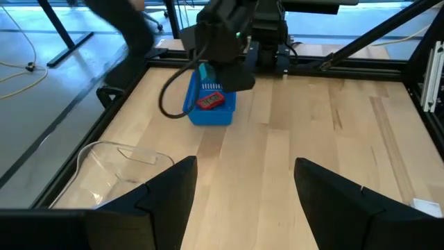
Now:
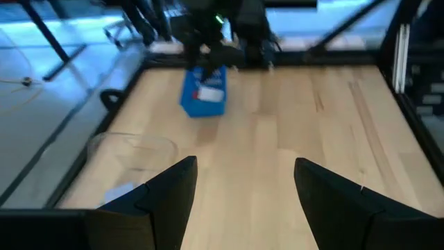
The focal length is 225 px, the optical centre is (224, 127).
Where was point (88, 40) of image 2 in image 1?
[95, 29]
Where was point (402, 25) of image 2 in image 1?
[439, 41]
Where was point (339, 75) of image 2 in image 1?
[360, 88]
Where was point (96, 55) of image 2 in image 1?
[103, 45]
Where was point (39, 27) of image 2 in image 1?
[47, 12]
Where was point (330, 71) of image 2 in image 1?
[350, 83]
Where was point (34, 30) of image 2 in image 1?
[42, 15]
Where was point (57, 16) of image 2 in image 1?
[67, 2]
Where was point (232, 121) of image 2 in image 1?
[239, 132]
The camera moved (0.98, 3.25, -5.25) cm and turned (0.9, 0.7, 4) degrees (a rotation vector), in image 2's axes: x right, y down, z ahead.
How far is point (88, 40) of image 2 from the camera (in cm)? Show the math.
Same point in image 1: (95, 29)
Lens distortion: small
With the camera's turn undone = (95, 29) rotated by (-0.9, -0.7, -4) degrees = (86, 42)
Shift in x = 86 - 88 = -2 px, too small to triangulate
Depth by eye: about 297.4 cm
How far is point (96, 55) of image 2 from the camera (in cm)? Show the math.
Same point in image 1: (103, 45)
Lens distortion: small
With the camera's turn undone = (103, 45) rotated by (-0.9, -0.7, -4) degrees = (95, 57)
Shift in y = 57 - 55 = 2 px, too small to triangulate
Depth by eye: about 268.4 cm
